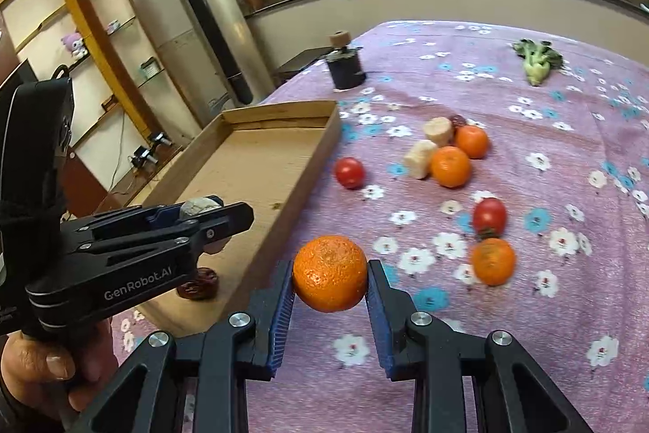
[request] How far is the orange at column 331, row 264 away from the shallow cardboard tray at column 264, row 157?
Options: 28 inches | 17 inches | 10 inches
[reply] 10 inches
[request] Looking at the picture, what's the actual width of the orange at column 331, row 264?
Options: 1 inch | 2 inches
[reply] 1 inch
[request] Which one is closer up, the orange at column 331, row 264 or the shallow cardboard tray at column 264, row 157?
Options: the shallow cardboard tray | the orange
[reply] the orange
